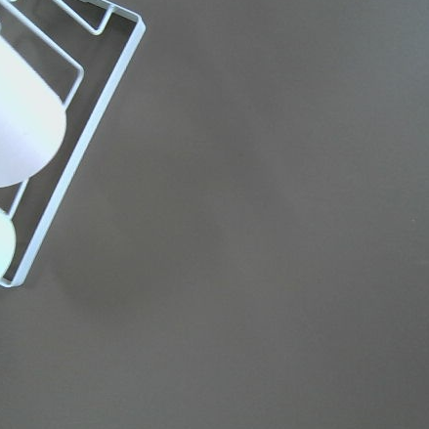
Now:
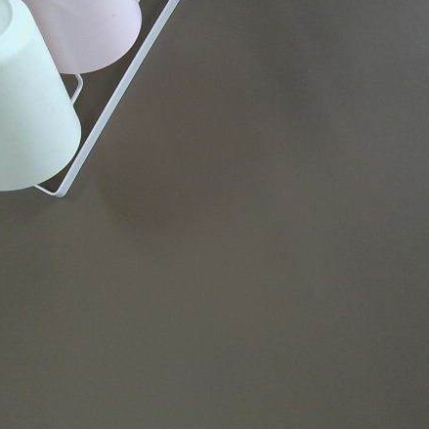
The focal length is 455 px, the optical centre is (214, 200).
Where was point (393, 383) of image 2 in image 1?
out of view
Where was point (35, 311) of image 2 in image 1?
out of view
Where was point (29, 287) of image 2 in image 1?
out of view
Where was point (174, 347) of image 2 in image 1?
out of view
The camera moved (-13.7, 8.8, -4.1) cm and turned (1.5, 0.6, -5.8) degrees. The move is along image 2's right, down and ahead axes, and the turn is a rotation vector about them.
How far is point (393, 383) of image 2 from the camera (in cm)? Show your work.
In image 1: out of view, so can't triangulate
Depth by eye ≈ 36.9 cm
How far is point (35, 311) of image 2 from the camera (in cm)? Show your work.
In image 1: out of view, so can't triangulate
Depth by eye ≈ 39.5 cm
